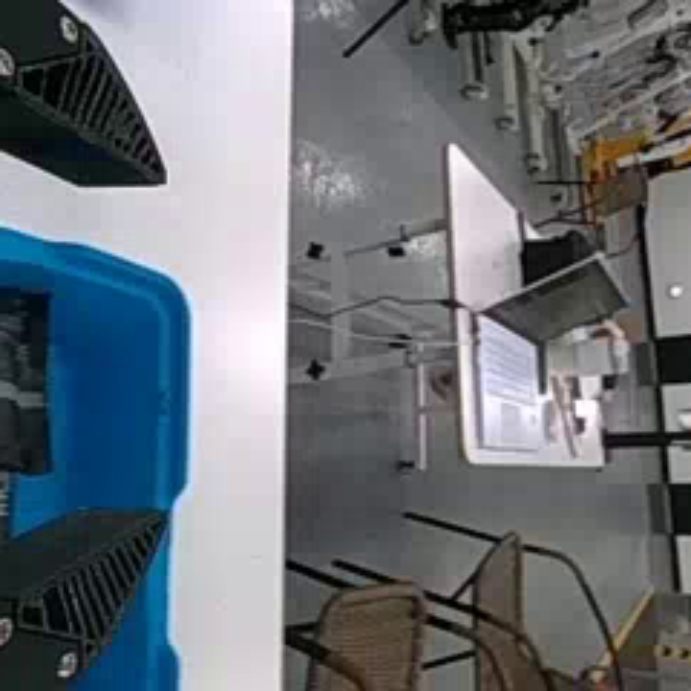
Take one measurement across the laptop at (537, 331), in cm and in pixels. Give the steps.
Real size ≈ 34.6 cm
Edges: (479, 430), (581, 260)
Size in the image = √((581 − 479)² + (430 − 260)²) = 198 px
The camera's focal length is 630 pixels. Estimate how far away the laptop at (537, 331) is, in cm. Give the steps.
Distance from the camera = focal length × real size / size in the image = 630 × 34.6 / 198 = 110.1 cm
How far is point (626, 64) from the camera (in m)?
4.675
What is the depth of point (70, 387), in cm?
36.9
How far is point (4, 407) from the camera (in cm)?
28.9
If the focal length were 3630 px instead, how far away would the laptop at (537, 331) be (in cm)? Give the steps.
Distance from the camera = focal length × real size / size in the image = 3630 × 34.6 / 198 = 634.3 cm
